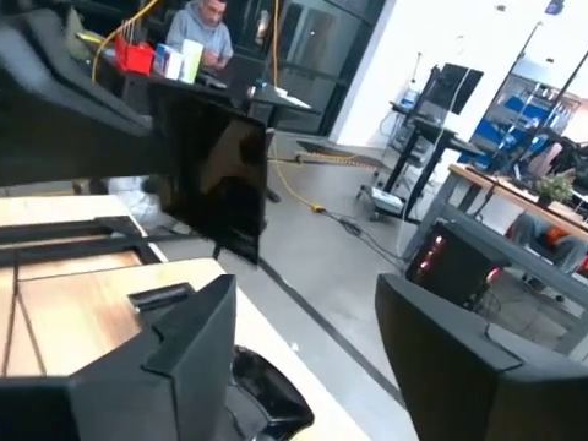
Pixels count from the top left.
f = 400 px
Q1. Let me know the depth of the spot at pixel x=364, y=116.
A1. 5.4 m

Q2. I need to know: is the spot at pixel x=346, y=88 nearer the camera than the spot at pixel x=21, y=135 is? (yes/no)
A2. no

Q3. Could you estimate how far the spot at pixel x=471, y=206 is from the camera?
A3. 3.3 m

